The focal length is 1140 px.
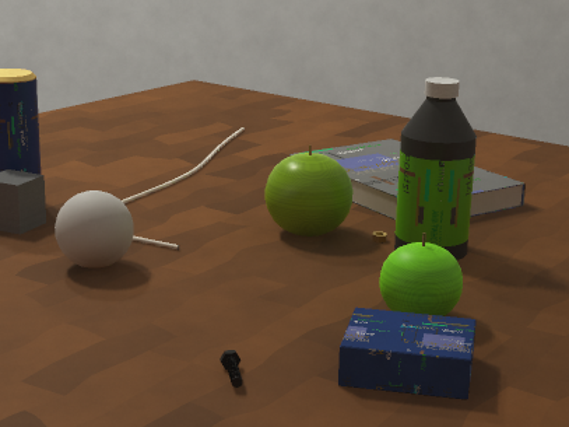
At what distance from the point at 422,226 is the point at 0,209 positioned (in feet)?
1.289

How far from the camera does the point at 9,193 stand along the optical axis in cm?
105.8

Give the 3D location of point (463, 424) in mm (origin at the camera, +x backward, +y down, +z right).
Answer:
(-727, 136, 115)

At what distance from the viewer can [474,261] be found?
102.4 cm

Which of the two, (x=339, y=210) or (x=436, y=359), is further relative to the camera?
(x=339, y=210)

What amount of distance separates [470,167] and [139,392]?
1.290ft

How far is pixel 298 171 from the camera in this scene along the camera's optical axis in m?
1.044

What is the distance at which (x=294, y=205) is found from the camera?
1041mm

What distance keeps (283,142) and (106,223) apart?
0.508 m

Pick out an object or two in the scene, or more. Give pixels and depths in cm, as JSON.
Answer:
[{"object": "can", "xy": [10, 121], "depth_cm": 110.0}, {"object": "box", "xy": [407, 353], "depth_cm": 75.9}, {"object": "bottle", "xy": [436, 172], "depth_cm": 99.3}]

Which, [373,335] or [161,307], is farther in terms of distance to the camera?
[161,307]

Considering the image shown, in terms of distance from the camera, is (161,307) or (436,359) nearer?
(436,359)

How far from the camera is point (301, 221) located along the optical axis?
104.6 centimetres

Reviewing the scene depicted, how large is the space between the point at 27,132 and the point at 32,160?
3.0 centimetres

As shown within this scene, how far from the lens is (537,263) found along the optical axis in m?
1.021

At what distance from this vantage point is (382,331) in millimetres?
793

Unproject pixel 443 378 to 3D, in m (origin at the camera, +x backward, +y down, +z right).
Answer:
(-0.759, 0.111, 0.107)

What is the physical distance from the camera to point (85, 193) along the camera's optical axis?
96.7cm
